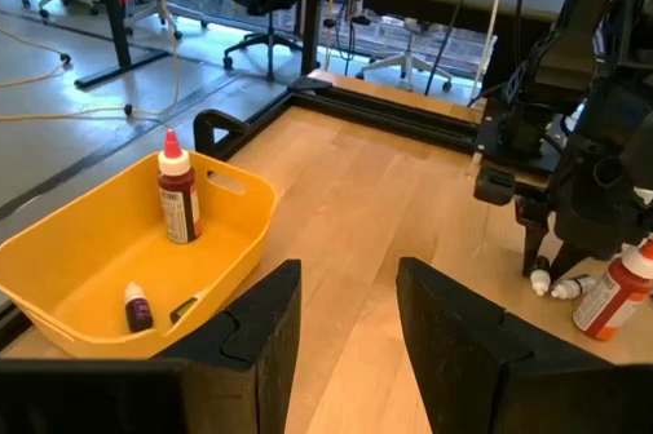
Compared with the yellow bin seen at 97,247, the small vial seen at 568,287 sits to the right in the photo.
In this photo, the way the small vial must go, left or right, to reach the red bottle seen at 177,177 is left.
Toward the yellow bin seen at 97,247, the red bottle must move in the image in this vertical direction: down.
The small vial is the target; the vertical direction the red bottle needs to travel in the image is down.
